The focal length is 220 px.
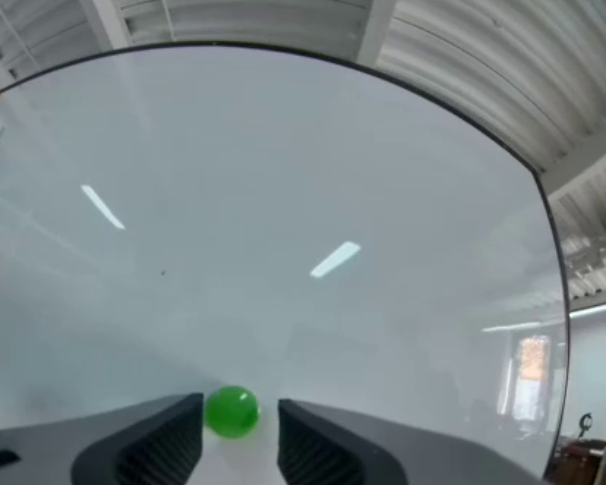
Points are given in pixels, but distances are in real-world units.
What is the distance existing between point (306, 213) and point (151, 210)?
0.370ft

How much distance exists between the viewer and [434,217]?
0.196 m

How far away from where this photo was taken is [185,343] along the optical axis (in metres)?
0.106

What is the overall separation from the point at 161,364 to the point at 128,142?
195 millimetres

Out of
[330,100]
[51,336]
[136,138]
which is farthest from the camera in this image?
[330,100]

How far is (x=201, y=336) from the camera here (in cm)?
11.1

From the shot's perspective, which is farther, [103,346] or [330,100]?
[330,100]

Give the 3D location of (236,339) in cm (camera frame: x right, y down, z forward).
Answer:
(-3.7, 5.6, 11.6)

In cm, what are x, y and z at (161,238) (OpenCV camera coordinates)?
(-9.3, -0.6, 13.0)

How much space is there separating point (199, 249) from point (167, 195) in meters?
0.053

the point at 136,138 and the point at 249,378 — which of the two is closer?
the point at 249,378

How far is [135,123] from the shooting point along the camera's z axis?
0.562 ft

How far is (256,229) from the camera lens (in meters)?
0.149

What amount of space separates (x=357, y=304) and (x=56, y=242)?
231 mm

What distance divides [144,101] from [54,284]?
0.686 feet

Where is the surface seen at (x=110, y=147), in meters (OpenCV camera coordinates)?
(-0.169, -0.099, 0.154)

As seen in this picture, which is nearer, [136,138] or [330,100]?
[136,138]

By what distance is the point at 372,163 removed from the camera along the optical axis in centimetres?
20.4

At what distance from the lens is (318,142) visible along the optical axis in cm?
20.0

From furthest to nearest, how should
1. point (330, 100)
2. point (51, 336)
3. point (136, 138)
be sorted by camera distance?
point (330, 100) → point (136, 138) → point (51, 336)

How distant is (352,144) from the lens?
21.0 centimetres

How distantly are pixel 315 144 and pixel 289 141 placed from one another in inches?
0.91

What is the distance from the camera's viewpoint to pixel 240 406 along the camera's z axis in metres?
0.095
